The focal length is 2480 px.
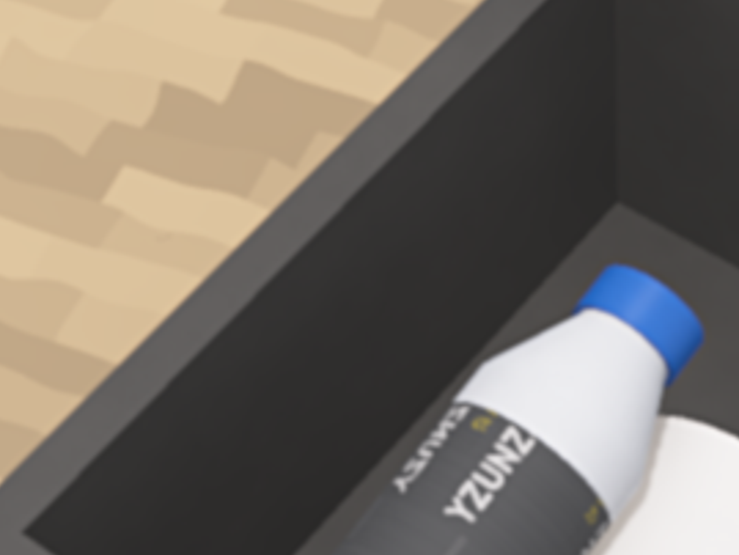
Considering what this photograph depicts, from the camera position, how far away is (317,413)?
0.663 metres

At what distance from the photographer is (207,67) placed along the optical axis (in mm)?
814

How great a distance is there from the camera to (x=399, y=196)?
641mm

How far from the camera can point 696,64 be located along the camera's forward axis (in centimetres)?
68.6

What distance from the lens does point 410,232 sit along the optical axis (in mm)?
656

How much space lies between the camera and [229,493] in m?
0.644

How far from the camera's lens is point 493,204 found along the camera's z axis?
689 mm

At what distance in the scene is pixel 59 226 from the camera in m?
0.778

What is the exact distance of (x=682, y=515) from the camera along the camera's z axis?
0.593 m
